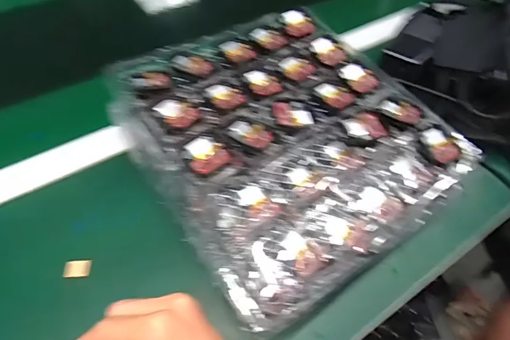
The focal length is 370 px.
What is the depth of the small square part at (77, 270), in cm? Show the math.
Endpoints: (63, 269), (91, 268)
Real size ≈ 2.6 cm
Size in pixels = √((91 - 63)² + (269 - 268)²) = 28 px
Depth = focal length · real size / size in pixels = 370 · 2.6 / 28 = 34.4 cm
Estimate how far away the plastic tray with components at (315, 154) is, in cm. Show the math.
Endpoints: (114, 64), (286, 328)
Real size ≈ 32.4 cm
Size in pixels = √((286 - 114)² + (328 - 64)²) = 315 px
Depth = focal length · real size / size in pixels = 370 · 32.4 / 315 = 38.1 cm
